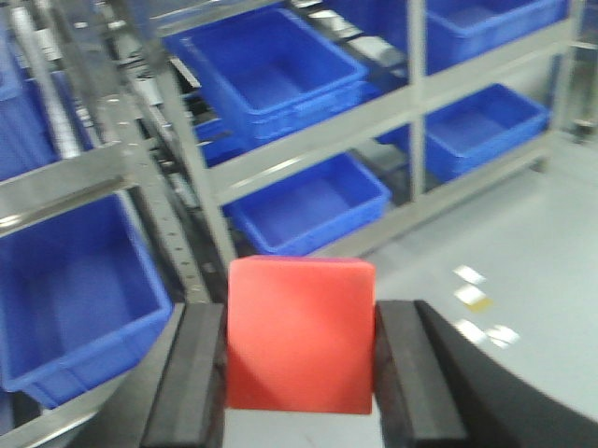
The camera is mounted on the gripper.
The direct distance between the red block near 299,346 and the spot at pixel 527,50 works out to 1481 millimeters.
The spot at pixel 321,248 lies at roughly 1359 millimeters from the camera.
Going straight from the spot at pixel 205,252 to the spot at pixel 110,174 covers 472 millimeters.
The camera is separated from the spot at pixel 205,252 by 1278 millimeters.
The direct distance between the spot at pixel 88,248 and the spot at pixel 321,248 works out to 679 millimeters.
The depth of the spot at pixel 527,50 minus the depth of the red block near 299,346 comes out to 1233 millimeters.
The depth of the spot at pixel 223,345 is 107 millimeters.
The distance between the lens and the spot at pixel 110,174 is 853 millimeters.
